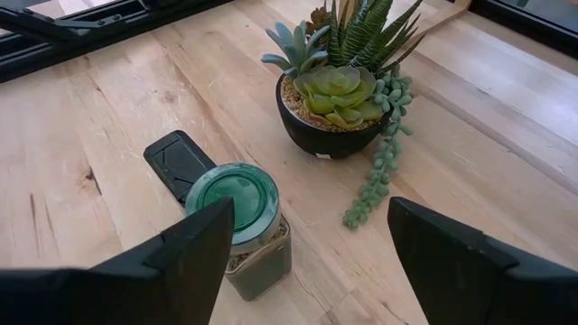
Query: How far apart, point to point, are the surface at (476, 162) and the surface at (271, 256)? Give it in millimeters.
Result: They're about 220 millimeters apart.
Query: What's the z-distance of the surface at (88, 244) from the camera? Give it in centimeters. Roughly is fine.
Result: Around 23 centimeters.
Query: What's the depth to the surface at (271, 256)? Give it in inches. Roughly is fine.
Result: Estimated at 6 inches.
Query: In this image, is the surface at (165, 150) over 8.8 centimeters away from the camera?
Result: yep
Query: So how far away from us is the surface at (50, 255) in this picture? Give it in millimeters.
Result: About 229 millimeters.
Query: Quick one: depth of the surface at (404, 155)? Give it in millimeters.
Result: It's about 278 millimeters away.
